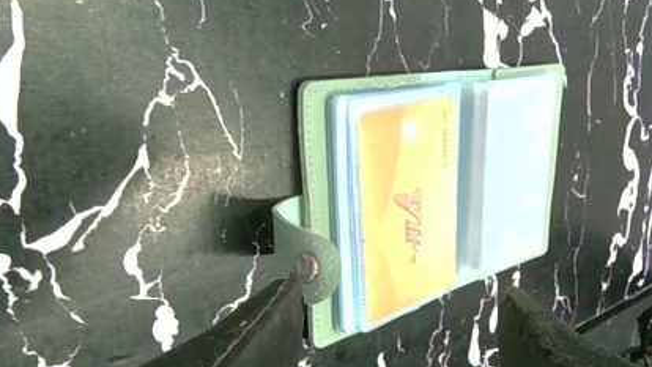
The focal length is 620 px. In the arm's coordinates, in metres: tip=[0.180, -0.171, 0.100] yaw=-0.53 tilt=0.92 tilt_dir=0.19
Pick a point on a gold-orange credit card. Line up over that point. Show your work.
Gold-orange credit card: at (410, 139)
Where the gripper would land: (219, 209)
Error right in the picture ≈ 0.077 m
Error up in the picture ≈ 0.015 m
Picture right, in the arm's axes = (cos(yaw), sin(yaw)) = (cos(-0.53), sin(-0.53)) = (0.863, -0.506)
Picture up, in the arm's axes = (-sin(yaw), cos(yaw)) = (0.506, 0.863)
Move = error right × picture right + error up × picture up = 0.077 × (0.863, -0.506) + 0.015 × (0.506, 0.863) = (0.074, -0.026) m
Target = tip + move = (0.180, -0.171) + (0.074, -0.026) = (0.254, -0.197) m
Distance to move = √(0.074² + (-0.026)²) = 0.078 m
Lined up already (within 0.02 m)? 0.078 ≥ 0.02, so no
